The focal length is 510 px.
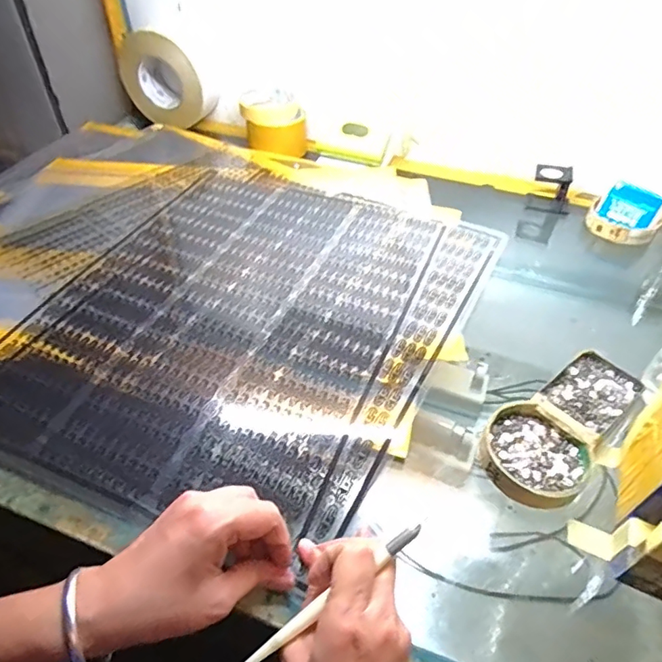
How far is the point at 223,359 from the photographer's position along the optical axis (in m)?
0.460

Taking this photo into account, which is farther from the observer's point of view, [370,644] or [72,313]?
[72,313]

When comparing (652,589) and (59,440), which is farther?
(59,440)

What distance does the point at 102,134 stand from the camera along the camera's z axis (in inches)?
31.66

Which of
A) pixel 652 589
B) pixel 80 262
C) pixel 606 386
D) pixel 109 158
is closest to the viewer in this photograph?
pixel 652 589

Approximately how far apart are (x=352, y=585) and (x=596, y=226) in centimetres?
54.9

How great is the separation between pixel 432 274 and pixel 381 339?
119mm

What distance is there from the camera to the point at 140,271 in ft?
1.816

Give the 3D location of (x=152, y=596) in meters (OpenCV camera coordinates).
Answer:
(-0.096, 0.143, 0.272)

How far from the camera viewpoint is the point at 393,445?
1.311 ft

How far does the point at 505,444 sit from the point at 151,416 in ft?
0.954

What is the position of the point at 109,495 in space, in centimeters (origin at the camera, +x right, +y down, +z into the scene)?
(-16.6, 12.4, 37.9)

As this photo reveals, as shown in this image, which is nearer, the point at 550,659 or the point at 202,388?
the point at 202,388

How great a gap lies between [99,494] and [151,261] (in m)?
0.272

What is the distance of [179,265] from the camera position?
1.840ft

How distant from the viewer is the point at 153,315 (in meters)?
0.501

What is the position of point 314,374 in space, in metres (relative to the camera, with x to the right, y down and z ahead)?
(-0.015, 0.039, 0.448)

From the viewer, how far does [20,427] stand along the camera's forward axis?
0.417 m

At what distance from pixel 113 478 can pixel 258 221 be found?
354mm

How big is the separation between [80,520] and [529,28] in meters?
1.129

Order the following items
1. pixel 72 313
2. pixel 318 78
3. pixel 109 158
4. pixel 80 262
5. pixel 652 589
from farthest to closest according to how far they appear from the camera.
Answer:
1. pixel 318 78
2. pixel 109 158
3. pixel 80 262
4. pixel 72 313
5. pixel 652 589

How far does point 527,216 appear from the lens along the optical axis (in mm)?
733

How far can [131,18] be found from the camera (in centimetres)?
77.1
